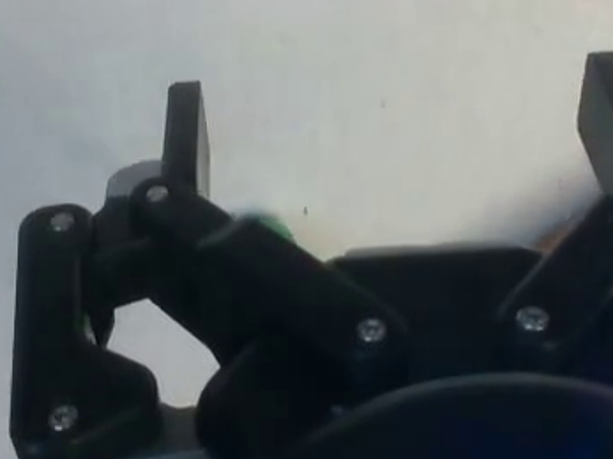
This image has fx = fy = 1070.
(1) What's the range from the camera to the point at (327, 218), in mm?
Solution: 529 millimeters.
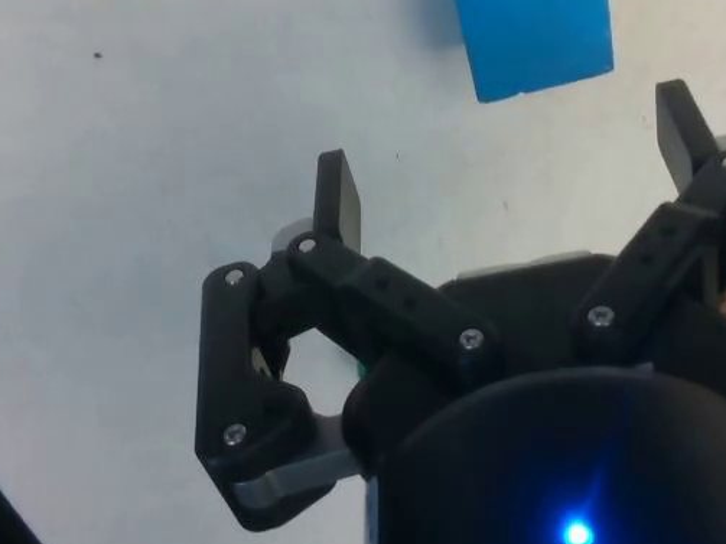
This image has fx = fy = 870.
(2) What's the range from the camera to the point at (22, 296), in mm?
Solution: 448 millimeters.
